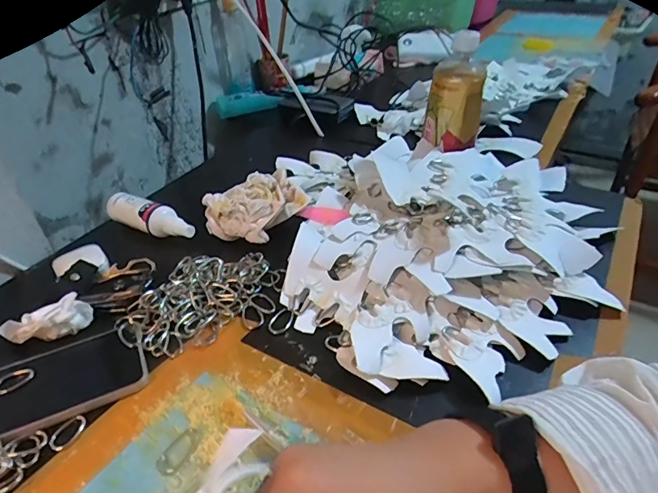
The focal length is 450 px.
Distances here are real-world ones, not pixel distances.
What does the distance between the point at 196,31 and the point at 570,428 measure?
2.569 ft

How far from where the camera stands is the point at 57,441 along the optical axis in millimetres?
353

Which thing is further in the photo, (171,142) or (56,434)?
(171,142)

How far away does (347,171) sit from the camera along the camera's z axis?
64.7 centimetres

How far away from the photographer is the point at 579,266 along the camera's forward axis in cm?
44.1

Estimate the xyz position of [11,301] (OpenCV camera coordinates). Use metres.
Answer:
(-0.376, 0.065, 0.533)

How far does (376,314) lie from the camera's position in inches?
16.34

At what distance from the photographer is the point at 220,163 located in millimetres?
763

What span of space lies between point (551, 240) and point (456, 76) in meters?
0.239

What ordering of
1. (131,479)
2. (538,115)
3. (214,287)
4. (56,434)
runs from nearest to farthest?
(131,479) < (56,434) < (214,287) < (538,115)

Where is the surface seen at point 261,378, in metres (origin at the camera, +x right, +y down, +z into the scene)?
(-0.058, 0.114, 0.390)

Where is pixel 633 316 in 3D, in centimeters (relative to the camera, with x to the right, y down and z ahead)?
(83.0, 19.2, 122.7)

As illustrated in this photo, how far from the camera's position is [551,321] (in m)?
0.416

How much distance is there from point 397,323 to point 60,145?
21.74 inches

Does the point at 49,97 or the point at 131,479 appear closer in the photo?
the point at 131,479

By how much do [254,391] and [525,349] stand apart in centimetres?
23.5

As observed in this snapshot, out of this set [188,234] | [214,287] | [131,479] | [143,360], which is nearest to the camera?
[131,479]

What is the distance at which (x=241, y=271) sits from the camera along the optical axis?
0.484 meters

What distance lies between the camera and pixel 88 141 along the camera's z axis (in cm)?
67.7

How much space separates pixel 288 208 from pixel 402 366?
0.244 meters

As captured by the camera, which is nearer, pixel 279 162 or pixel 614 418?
pixel 614 418

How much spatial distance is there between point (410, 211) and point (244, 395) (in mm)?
248

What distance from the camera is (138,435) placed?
352 millimetres
